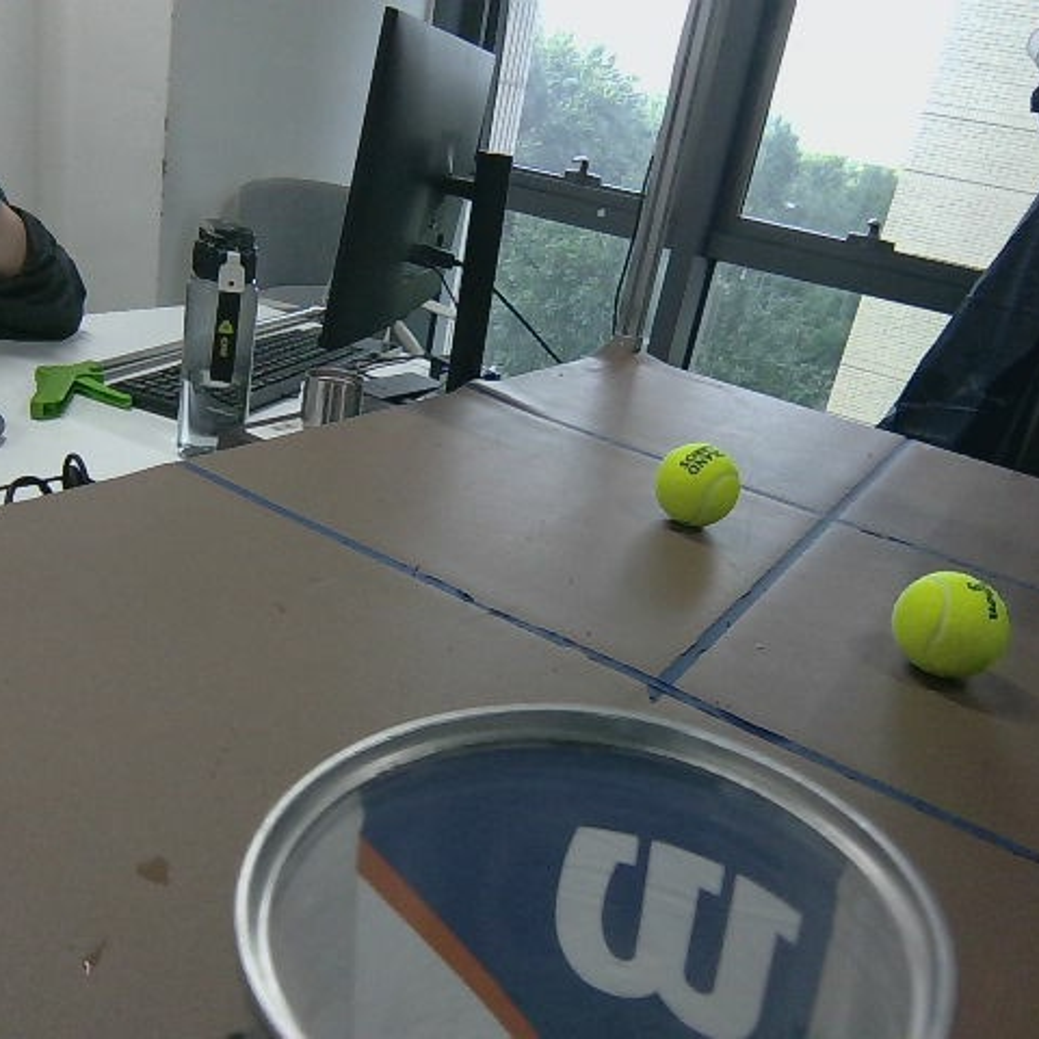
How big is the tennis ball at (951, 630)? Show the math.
Real size ~ 6.5 cm
Endpoints: (951, 572), (951, 676)
Size in the image = 676 - 572 = 104 px
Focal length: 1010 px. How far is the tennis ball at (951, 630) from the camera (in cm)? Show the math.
Depth = focal length * real size / size in the image = 1010 * 6.5 / 104 = 63.1 cm
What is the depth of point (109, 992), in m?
0.331
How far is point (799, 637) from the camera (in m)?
0.667
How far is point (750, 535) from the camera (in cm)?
82.5
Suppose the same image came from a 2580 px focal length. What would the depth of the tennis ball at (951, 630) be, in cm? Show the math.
Depth = focal length * real size / size in the image = 2580 * 6.5 / 104 = 161.2 cm
